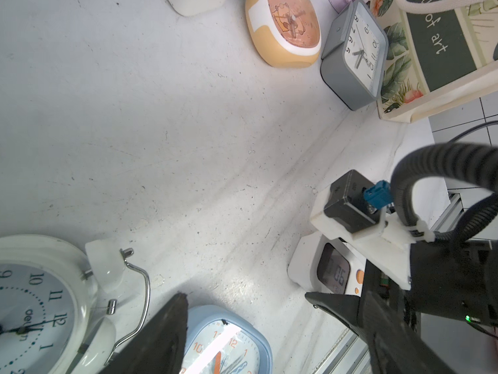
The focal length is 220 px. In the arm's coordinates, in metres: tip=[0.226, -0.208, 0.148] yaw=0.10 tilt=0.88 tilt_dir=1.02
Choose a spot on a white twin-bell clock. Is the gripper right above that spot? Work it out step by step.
White twin-bell clock: pixel (12, 307)
Spot straight below the gripper: (185, 261)
Offset right in the image ≈ -0.095 m
Offset up in the image ≈ -0.007 m
Image right, in the arm's axes = (cos(yaw), sin(yaw)) = (cos(0.10), sin(0.10)) = (0.995, 0.100)
Image up, in the arm's axes = (-sin(yaw), cos(yaw)) = (-0.100, 0.995)
Move = offset right × image right + offset up × image up = -0.095 × (0.995, 0.100) + (-0.007) × (-0.100, 0.995) = (-0.094, -0.016) m
Target = tip + move = (0.226, -0.208) + (-0.094, -0.016) = (0.132, -0.224) m
Length of the move = √((-0.094)² + (-0.016)²) = 0.095 m
Lined up (within 0.02 m)? 0.095 ≥ 0.02, so no
